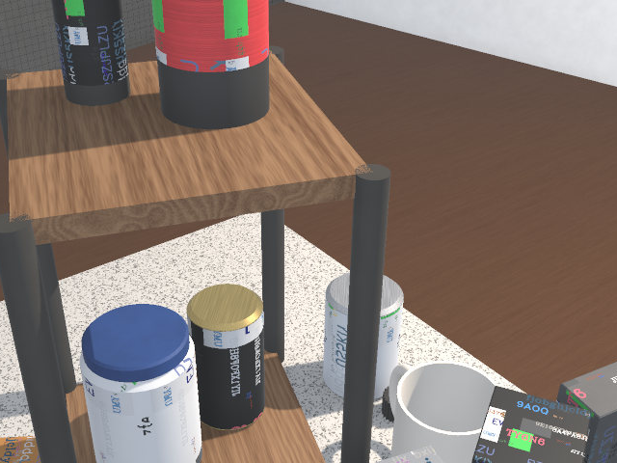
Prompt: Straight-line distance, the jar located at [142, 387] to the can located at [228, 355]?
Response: roughly 99 mm

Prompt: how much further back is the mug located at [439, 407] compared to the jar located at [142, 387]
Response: roughly 106 mm

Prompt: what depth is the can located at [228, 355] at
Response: roughly 695 mm

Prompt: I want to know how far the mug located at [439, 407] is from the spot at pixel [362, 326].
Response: roughly 214 mm

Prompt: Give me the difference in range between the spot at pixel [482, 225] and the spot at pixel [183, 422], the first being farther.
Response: roughly 1685 mm

